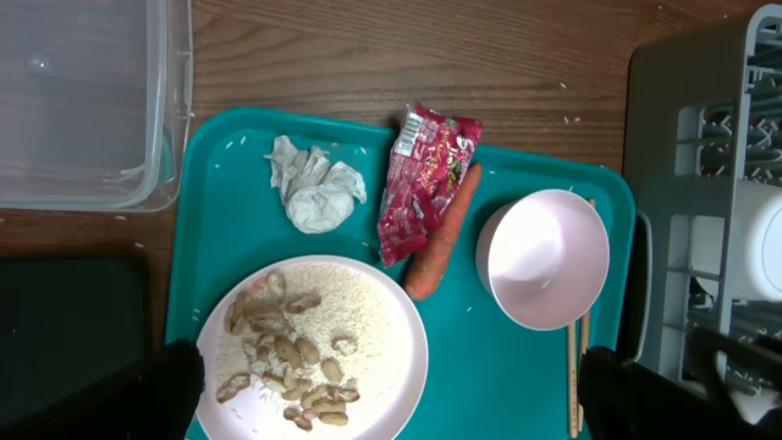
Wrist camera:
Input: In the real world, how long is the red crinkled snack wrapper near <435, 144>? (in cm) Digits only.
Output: 12.8
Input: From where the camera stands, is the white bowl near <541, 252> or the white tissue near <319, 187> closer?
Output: white tissue
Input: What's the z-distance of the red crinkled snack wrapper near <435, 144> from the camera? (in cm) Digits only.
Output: 31.8
